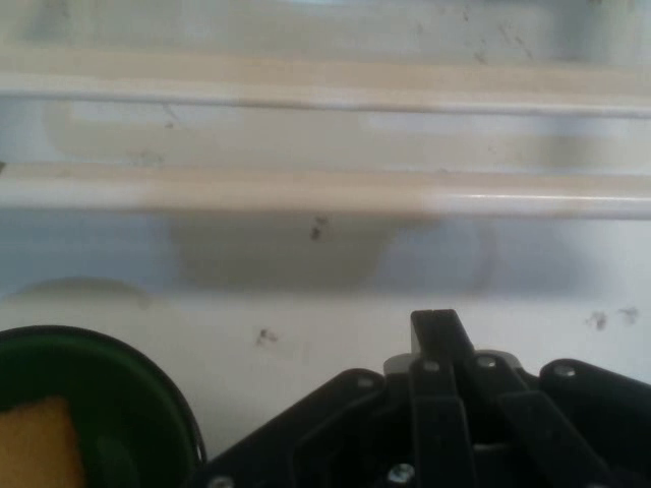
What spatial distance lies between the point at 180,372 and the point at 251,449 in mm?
247

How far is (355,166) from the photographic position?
0.392 meters

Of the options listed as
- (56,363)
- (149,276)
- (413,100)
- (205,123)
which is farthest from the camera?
(205,123)

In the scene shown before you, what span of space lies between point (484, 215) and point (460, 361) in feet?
0.413

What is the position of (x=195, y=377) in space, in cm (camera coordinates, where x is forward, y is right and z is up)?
(34.4, -7.2, -7.5)

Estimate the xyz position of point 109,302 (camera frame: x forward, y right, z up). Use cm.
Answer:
(35.3, -12.4, -3.4)

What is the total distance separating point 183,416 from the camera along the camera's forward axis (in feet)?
0.898

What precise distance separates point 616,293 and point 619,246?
31 mm

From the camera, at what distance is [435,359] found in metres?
0.138

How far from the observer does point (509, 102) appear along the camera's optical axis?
0.758 ft

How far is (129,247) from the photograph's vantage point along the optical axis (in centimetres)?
36.4

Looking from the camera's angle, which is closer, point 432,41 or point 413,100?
point 413,100

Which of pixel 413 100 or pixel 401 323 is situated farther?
pixel 401 323

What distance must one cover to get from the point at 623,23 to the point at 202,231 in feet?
1.074

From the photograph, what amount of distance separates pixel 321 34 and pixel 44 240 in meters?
0.221

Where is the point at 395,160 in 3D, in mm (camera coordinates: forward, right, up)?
(395, 44, 54)

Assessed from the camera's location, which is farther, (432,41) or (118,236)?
(432,41)

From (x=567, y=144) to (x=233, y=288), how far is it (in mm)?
236

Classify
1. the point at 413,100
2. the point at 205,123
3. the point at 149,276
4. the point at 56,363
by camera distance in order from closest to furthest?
1. the point at 413,100
2. the point at 56,363
3. the point at 149,276
4. the point at 205,123

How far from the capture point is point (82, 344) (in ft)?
0.939

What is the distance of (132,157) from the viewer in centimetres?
38.1

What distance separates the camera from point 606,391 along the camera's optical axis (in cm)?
12.8

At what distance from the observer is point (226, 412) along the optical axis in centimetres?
33.9
